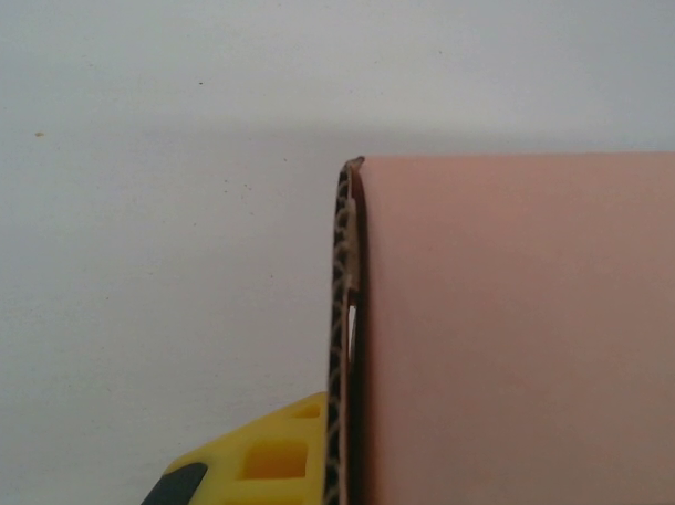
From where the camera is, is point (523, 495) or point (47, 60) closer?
point (523, 495)

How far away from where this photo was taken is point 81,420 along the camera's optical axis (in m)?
0.16

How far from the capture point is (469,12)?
0.34 meters

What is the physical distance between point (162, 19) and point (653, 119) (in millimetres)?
366

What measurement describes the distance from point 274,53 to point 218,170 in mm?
95

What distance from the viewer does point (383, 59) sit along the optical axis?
0.29 m

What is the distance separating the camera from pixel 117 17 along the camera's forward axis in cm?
24.7

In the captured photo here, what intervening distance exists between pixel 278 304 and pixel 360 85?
0.506 ft

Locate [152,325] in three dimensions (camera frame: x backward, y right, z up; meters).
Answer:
(-0.181, -0.078, -0.031)

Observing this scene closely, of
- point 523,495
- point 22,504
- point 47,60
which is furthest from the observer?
point 47,60

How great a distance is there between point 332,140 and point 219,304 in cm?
11.5

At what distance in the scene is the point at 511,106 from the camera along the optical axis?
0.995 ft

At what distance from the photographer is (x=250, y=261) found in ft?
0.67

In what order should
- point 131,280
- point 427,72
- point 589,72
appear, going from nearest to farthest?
point 131,280 → point 427,72 → point 589,72

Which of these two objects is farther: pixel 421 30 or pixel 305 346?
pixel 421 30

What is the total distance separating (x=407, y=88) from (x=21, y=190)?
0.22m

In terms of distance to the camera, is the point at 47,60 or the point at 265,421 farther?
the point at 47,60

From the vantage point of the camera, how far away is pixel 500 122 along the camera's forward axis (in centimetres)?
29.4

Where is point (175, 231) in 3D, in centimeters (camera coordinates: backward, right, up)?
(-20.1, -7.5, 1.0)

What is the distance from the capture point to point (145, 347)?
0.580 ft

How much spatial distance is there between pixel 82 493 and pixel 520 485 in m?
0.16

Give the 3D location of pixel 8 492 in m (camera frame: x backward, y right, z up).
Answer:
(-0.146, -0.113, -0.082)

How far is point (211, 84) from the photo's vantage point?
0.24 meters
